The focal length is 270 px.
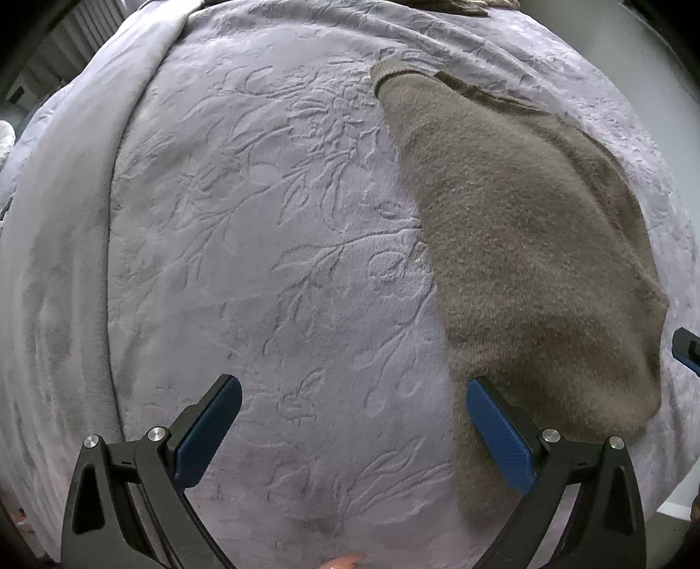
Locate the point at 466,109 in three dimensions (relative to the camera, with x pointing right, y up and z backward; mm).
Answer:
(77, 131, -142)

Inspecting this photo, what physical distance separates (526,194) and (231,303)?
18.7cm

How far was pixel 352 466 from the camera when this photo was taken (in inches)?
5.34

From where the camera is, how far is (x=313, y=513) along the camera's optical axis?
0.13m

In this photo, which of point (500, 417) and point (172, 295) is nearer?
point (500, 417)

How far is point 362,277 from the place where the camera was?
0.16m

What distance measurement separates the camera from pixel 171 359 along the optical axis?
0.15 m

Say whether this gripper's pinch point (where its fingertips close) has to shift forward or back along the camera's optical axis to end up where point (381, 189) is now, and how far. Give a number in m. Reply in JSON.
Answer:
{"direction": "forward", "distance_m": 0.036}

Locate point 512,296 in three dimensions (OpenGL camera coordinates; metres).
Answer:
(0.077, 0.000, -0.117)

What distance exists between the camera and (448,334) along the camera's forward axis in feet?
0.45

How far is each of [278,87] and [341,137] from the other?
9.8 cm

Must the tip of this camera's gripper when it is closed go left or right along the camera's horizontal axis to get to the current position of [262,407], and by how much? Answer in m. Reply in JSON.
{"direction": "left", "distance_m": 0.053}

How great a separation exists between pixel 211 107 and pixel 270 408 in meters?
0.27

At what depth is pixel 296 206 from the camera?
166 mm

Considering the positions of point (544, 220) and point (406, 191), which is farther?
point (406, 191)

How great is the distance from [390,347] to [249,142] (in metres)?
0.18

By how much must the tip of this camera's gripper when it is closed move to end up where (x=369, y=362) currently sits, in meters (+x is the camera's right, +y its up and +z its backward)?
(0.008, -0.001, -0.016)

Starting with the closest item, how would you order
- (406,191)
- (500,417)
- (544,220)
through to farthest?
1. (500,417)
2. (544,220)
3. (406,191)

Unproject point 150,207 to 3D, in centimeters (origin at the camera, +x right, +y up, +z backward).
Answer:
(-17.4, 7.7, -17.2)

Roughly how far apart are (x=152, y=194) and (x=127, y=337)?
12.2cm

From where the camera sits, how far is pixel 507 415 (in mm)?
80

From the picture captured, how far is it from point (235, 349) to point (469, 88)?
278 millimetres

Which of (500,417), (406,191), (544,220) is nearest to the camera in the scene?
(500,417)

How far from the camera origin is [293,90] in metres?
0.18

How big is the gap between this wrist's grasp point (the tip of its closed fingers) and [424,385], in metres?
0.04

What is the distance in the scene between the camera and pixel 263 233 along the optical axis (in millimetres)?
164
